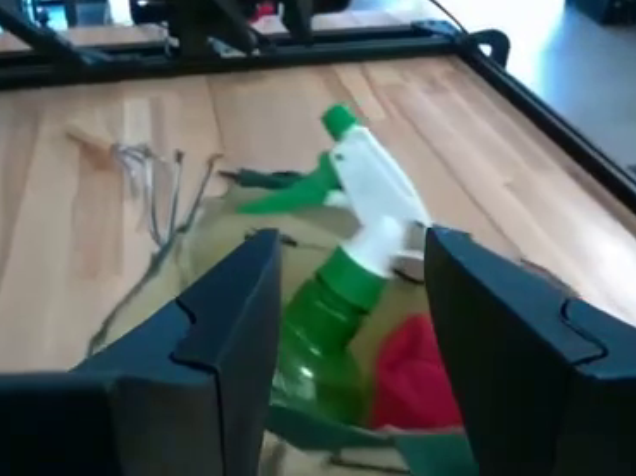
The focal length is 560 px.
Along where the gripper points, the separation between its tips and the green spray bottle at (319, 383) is 4.0 in.
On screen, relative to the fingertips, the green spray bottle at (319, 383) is lower.
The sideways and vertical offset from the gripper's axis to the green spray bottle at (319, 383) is 0.3 in to the left and 4.9 in down.
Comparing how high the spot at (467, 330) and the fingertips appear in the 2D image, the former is lower.
